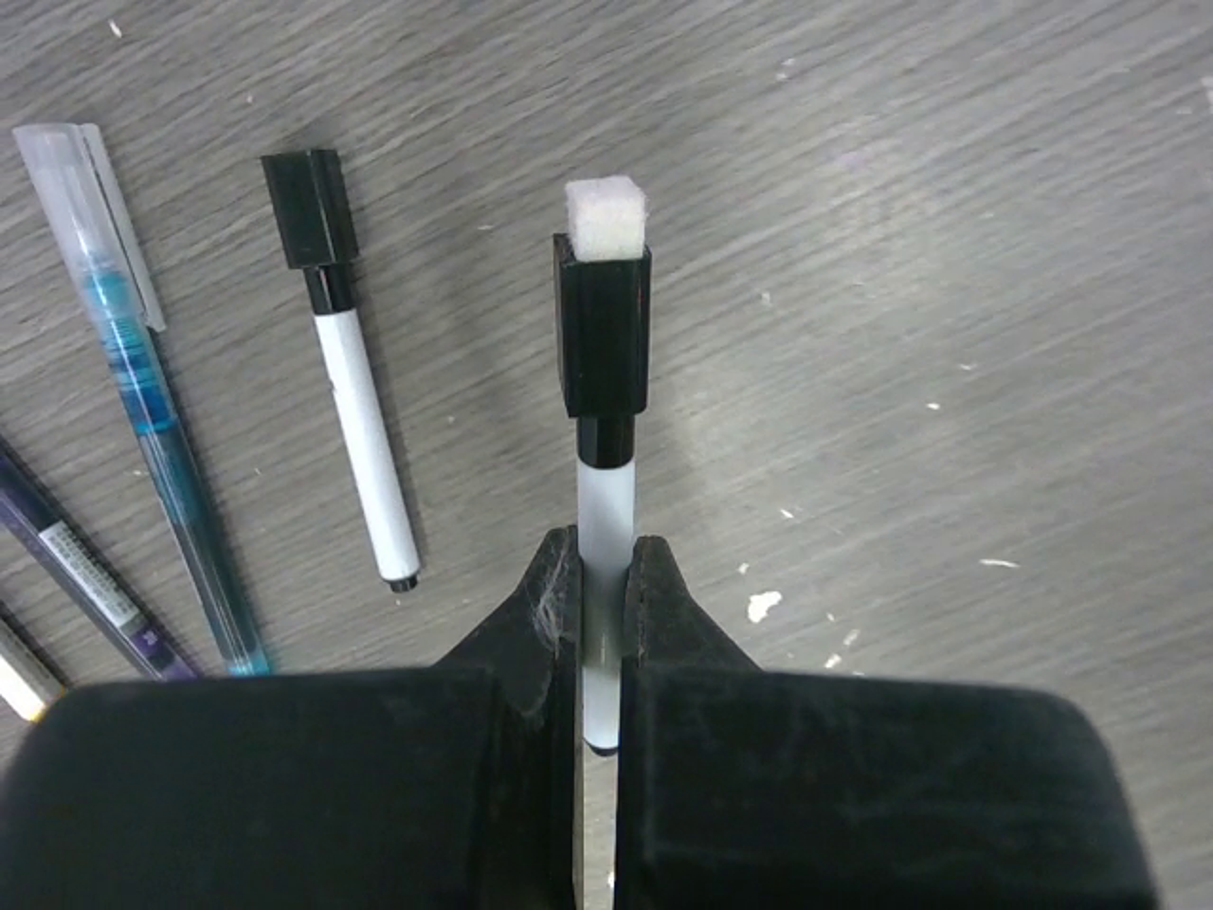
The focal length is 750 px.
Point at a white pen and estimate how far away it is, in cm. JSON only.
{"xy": [306, 181], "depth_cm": 15.0}
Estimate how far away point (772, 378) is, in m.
0.179
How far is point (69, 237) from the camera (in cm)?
15.3
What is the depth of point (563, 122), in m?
0.158
